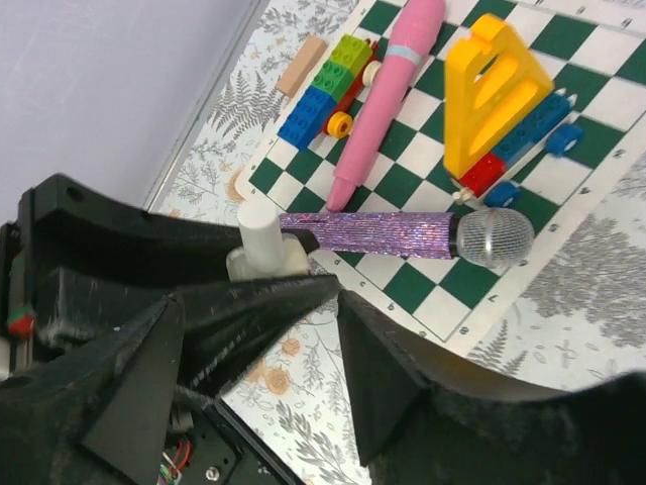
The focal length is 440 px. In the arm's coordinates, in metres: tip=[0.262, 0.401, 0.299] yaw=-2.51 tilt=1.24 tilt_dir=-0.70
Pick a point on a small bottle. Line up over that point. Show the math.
Small bottle: at (271, 257)
Spot straight below the gripper: (448, 346)
Gap right in the picture ≈ -0.009 m
Gap up in the picture ≈ 0.021 m
Picture right, in the arm's axes = (cos(yaw), sin(yaw)) = (cos(-2.51), sin(-2.51)) = (-0.807, -0.590)
Picture up, in the arm's axes = (-sin(yaw), cos(yaw)) = (0.590, -0.807)
Move = gap right · picture right + gap up · picture up = -0.009 · (-0.807, -0.590) + 0.021 · (0.590, -0.807) = (0.020, -0.012) m
Target = tip + move = (0.262, 0.401) + (0.020, -0.012) = (0.282, 0.389) m
Distance to move = √(0.020² + (-0.012)²) = 0.023 m
Already lined up (within 0.02 m)? 0.023 ≥ 0.02, so no
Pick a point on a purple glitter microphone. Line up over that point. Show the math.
Purple glitter microphone: at (488, 236)
Spot straight below the gripper: (448, 346)
Gap right in the picture ≈ 0.049 m
Gap up in the picture ≈ 0.078 m
Picture right, in the arm's axes = (cos(yaw), sin(yaw)) = (cos(-2.51), sin(-2.51)) = (-0.807, -0.590)
Picture up, in the arm's axes = (-sin(yaw), cos(yaw)) = (0.590, -0.807)
Move = gap right · picture right + gap up · picture up = 0.049 · (-0.807, -0.590) + 0.078 · (0.590, -0.807) = (0.006, -0.092) m
Target = tip + move = (0.262, 0.401) + (0.006, -0.092) = (0.268, 0.309) m
Distance to move = √(0.006² + (-0.092)²) = 0.092 m
Already lined up (within 0.02 m)? 0.092 ≥ 0.02, so no
